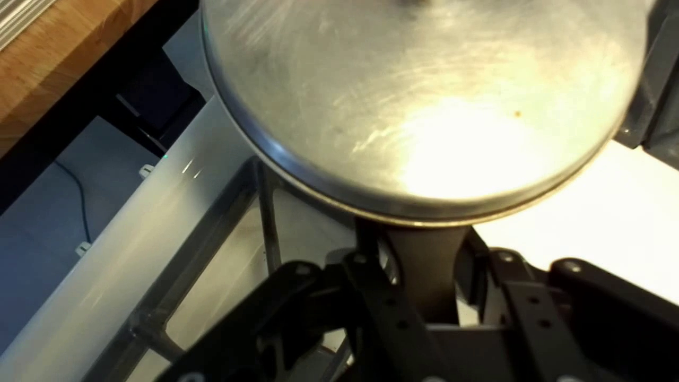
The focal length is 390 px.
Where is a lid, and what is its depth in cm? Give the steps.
Pixel: (427, 107)
Endpoints: (230, 112), (624, 112)
Size in pixels = 624 - 230 = 394 px
Physical size: about 12.1 cm
Distance = focal length * physical size / size in pixels = 390 * 12.1 / 394 = 12.0 cm
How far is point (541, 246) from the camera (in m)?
0.26
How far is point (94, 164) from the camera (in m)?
1.25
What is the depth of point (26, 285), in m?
1.16
